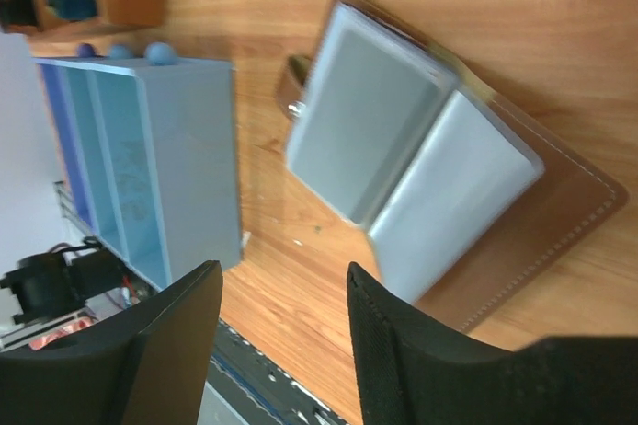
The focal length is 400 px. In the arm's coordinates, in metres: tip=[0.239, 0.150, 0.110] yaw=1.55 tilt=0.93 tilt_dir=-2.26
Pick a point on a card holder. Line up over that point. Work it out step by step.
Card holder: pixel (574, 197)
Spot straight below the gripper: (396, 221)
Error right in the image ≈ 0.074 m
Error up in the image ≈ 0.031 m
Image right, in the arm's axes = (cos(yaw), sin(yaw)) = (cos(1.55), sin(1.55)) = (0.021, 1.000)
Image up, in the arm's axes = (-sin(yaw), cos(yaw)) = (-1.000, 0.021)
Move = error right * image right + error up * image up = 0.074 * (0.021, 1.000) + 0.031 * (-1.000, 0.021) = (-0.029, 0.075) m
New position = tip + move = (0.239, 0.150) + (-0.029, 0.075) = (0.210, 0.225) m
Length of the move = sqrt((-0.029)^2 + 0.075^2) = 0.080 m
Lined up to begin with (within 0.02 m)? 0.080 >= 0.02, so no
